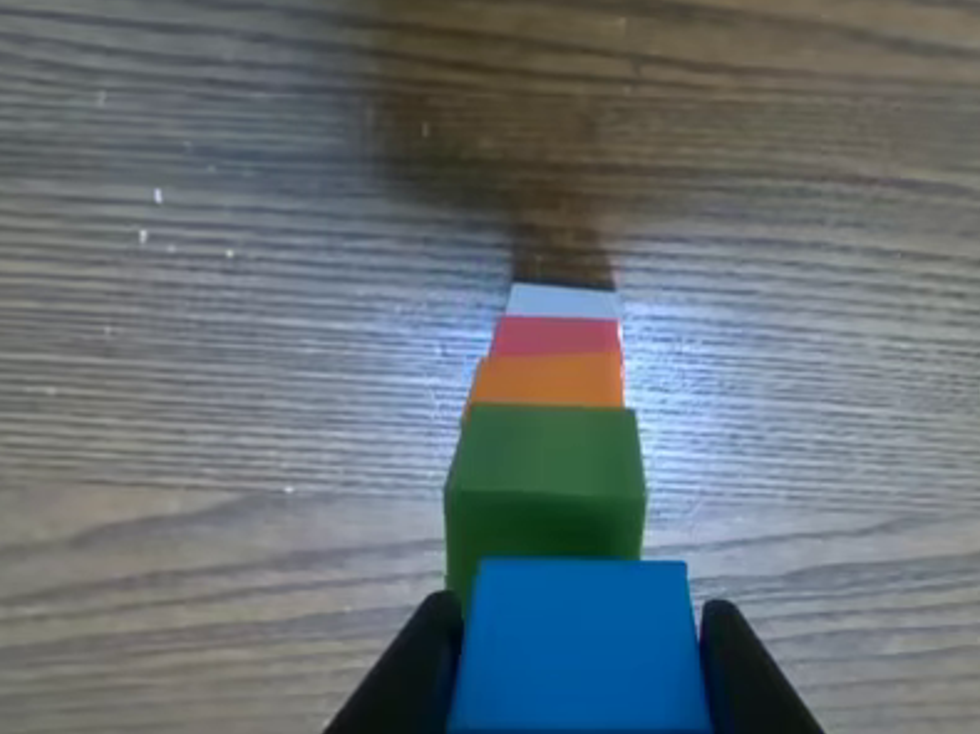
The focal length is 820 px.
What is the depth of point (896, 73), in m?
0.181
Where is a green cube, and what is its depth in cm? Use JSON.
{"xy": [544, 494], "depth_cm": 11.4}
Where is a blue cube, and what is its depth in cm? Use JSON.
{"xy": [576, 720], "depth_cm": 7.7}
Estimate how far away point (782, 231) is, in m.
0.195
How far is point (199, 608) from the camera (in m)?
0.237
